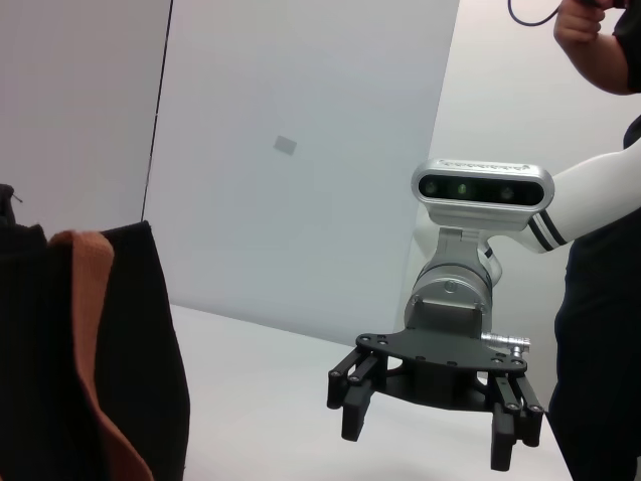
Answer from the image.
For the log: distance between the spot at x=460, y=71 and the spot at x=95, y=147?
[A] 10.99 m
[B] 2.91 m
[C] 5.66 m
[D] 1.50 m
D
The spot at x=46, y=88 is how far from the camera?
[A] 0.34 m
[B] 0.68 m
[C] 0.17 m
[D] 1.37 m
B
How far away does the spot at x=460, y=71 sit from the point where this was shot?
[A] 1.08 m
[B] 2.02 m
[C] 7.10 m
[D] 3.78 m
B
depth from camera for the spot at x=468, y=85
[A] 2.02 m
[B] 4.23 m
A
is the camera less than 0.3 m away from the spot at x=95, y=147
[A] Yes
[B] No
B
Can you tell me which is farther away, the spot at x=288, y=96 or the spot at x=480, y=70?
[A] the spot at x=288, y=96
[B] the spot at x=480, y=70
B
Under 0.53 m from the camera, the spot at x=110, y=121?
[A] No
[B] Yes
A
Give me the direct distance from the spot at x=468, y=85 to the spot at x=288, y=96.
[A] 0.30 m
[B] 2.59 m
[C] 0.62 m
[D] 1.27 m
D
